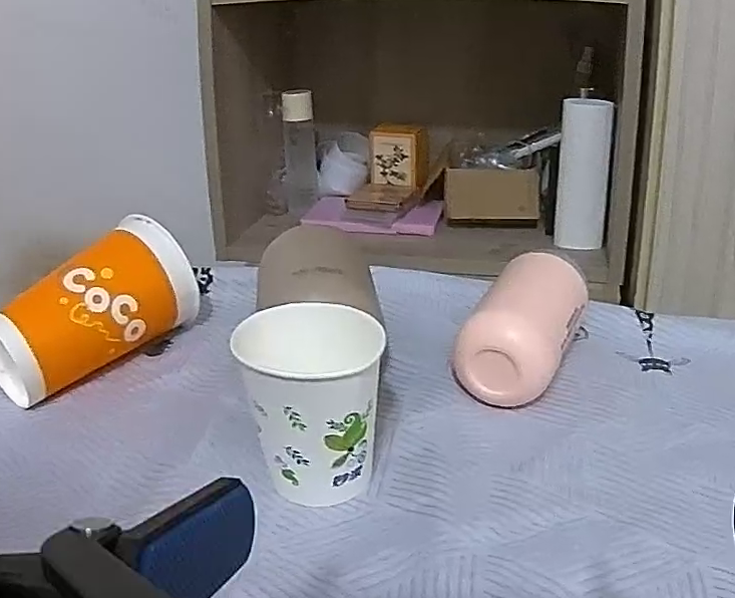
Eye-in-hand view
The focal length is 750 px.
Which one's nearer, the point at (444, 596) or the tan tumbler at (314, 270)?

the point at (444, 596)

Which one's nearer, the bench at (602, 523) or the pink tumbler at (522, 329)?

the bench

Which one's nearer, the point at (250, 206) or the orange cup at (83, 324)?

the orange cup at (83, 324)

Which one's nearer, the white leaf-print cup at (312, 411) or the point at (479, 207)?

the white leaf-print cup at (312, 411)

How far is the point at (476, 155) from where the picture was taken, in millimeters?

about 1004 millimeters

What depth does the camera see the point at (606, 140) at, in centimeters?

about 81.1 centimeters

